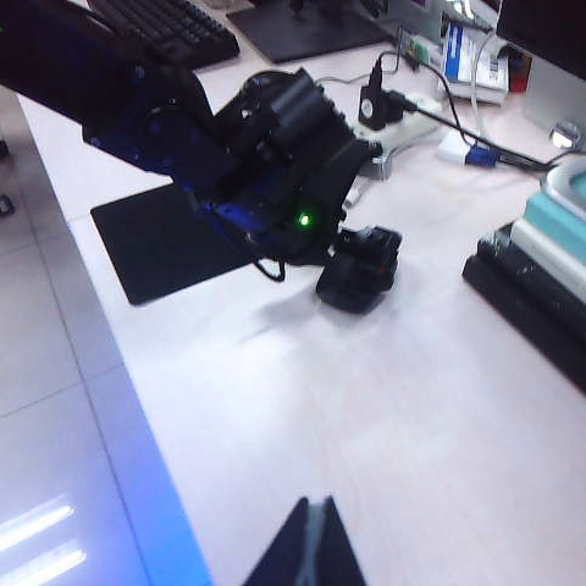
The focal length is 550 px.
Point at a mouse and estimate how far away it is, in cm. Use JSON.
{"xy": [344, 291], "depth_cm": 50.5}
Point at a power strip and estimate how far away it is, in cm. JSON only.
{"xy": [408, 115], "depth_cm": 72.4}
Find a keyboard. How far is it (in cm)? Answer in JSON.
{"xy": [164, 32], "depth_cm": 89.7}
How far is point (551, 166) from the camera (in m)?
0.69
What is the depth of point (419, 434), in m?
0.45
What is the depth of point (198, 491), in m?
0.42
